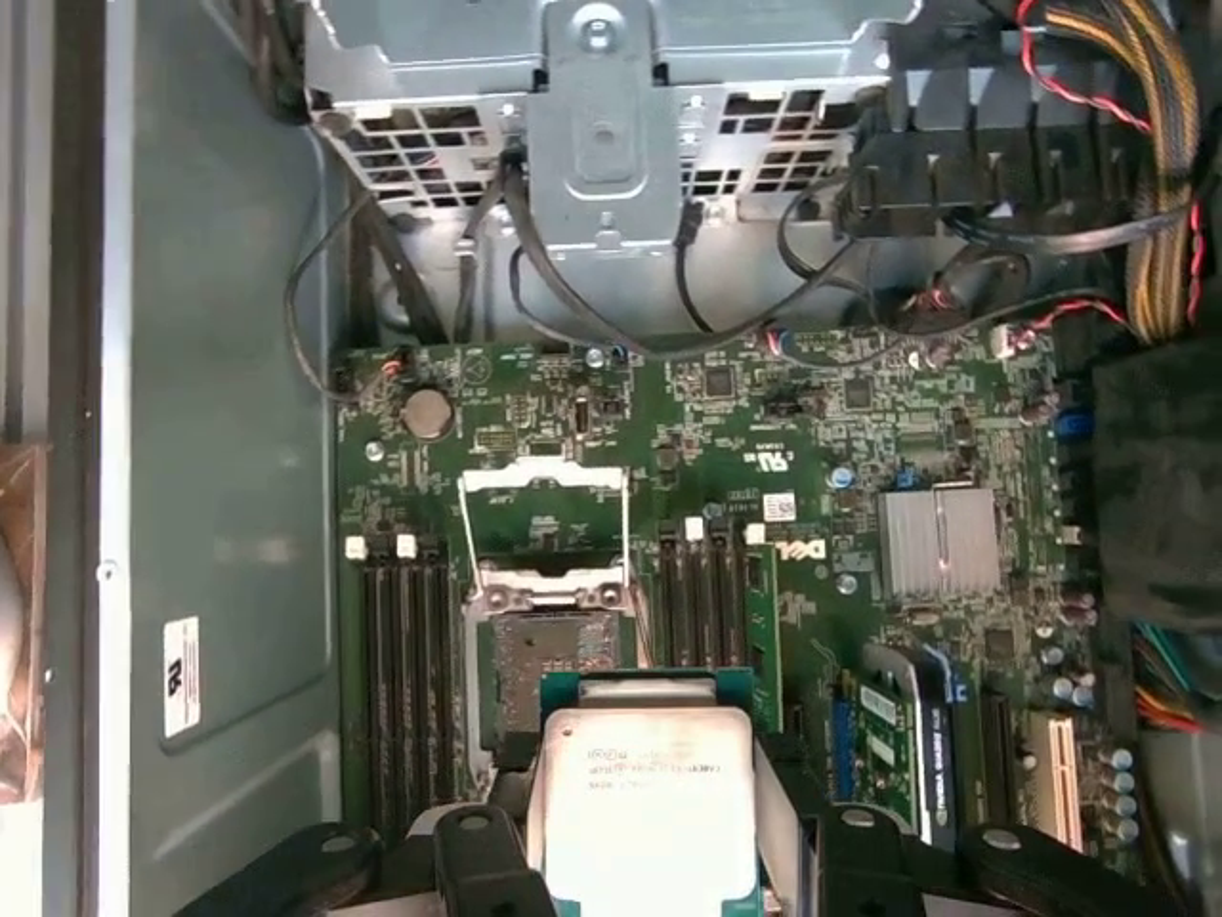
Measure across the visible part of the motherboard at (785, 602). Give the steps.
Real size: about 30.7 cm
Edge pixels: (340, 602), (1091, 602)
Size in pixels = 1091 - 340 = 751 px
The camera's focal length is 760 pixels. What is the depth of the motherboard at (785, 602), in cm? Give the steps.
Depth = focal length * real size / size in pixels = 760 * 30.7 / 751 = 31.1 cm
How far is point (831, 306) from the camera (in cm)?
33.3
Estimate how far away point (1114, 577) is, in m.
0.278
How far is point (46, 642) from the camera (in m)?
0.167
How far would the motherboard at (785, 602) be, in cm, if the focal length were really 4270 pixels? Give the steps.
Depth = focal length * real size / size in pixels = 4270 * 30.7 / 751 = 174.6 cm
